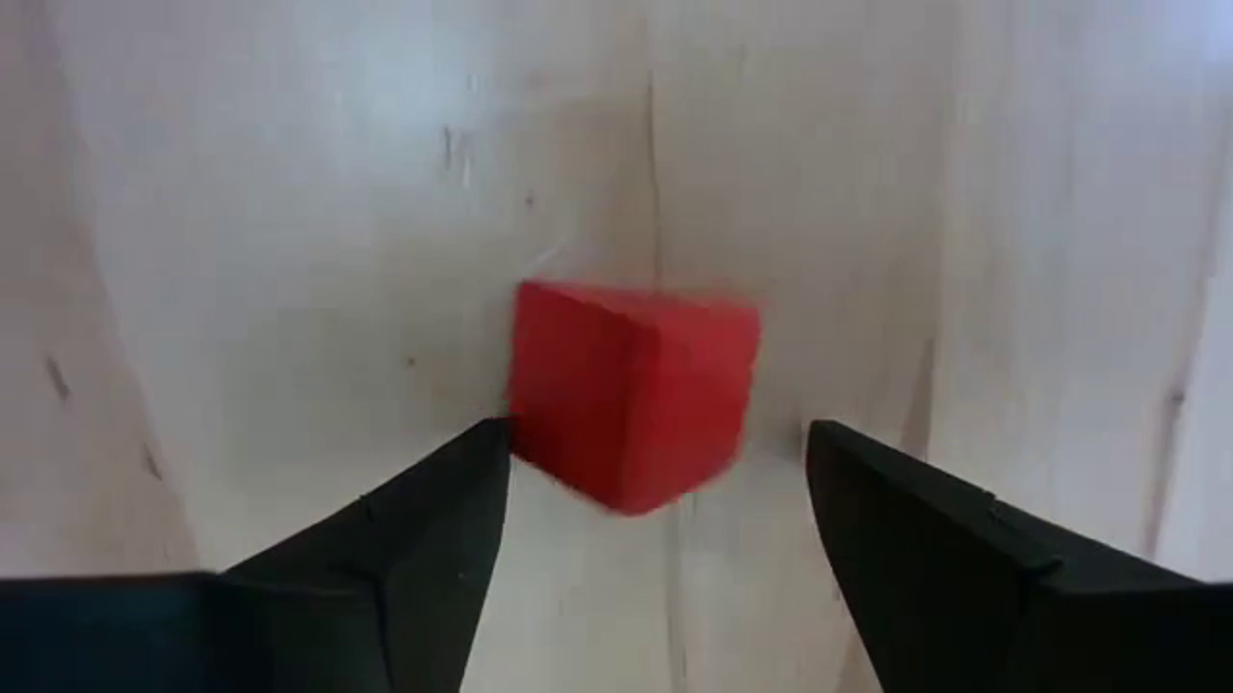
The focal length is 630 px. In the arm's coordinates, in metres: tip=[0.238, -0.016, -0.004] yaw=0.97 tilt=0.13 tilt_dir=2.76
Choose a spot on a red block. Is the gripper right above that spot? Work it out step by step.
Red block: pixel (630, 376)
Going straight down, the gripper lands at: (673, 452)
Offset right in the picture ≈ -0.008 m
Offset up in the picture ≈ 0.017 m
Picture right, in the arm's axes = (cos(yaw), sin(yaw)) = (cos(0.97), sin(0.97)) = (0.565, 0.825)
Picture up, in the arm's axes = (-sin(yaw), cos(yaw)) = (-0.825, 0.565)
Move = offset right × picture right + offset up × picture up = -0.008 × (0.565, 0.825) + 0.017 × (-0.825, 0.565) = (-0.019, 0.003) m
New position = tip + move = (0.238, -0.016) + (-0.019, 0.003) = (0.219, -0.013) m
Distance to move = √((-0.019)² + 0.003²) = 0.019 m
Lined up (within 0.02 m)? 0.019 < 0.02, so yes
